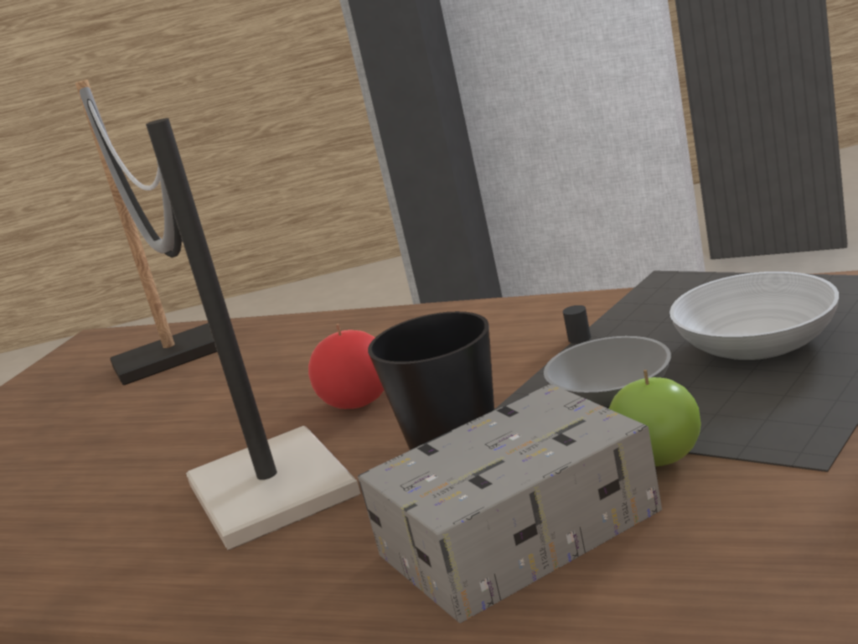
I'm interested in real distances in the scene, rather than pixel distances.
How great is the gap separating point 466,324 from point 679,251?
2031 millimetres

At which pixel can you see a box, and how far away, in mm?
(510, 497), 642 mm

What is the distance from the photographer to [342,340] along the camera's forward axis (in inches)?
36.71

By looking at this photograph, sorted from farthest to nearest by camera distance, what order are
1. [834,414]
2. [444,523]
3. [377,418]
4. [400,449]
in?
[377,418] → [400,449] → [834,414] → [444,523]

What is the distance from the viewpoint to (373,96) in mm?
2709

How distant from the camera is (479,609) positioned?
648 mm

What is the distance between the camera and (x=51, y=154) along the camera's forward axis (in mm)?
4162

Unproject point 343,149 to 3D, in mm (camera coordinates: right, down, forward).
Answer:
(-332, -665, 4265)

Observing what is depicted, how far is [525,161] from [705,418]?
206.5 cm

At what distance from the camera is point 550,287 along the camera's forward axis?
9.612 feet

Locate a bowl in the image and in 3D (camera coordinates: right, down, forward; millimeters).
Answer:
(607, 366), at (145, 36, 899)

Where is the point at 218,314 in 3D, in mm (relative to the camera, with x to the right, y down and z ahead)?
(-150, -6, 788)

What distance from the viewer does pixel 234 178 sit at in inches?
167.73

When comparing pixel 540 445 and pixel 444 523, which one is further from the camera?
pixel 540 445

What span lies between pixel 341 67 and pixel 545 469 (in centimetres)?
367.2

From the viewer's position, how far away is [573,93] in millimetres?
2694

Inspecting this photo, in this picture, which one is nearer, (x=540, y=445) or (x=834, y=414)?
(x=540, y=445)

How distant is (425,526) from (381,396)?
1.119 ft

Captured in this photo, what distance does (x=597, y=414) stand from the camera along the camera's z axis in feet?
2.334
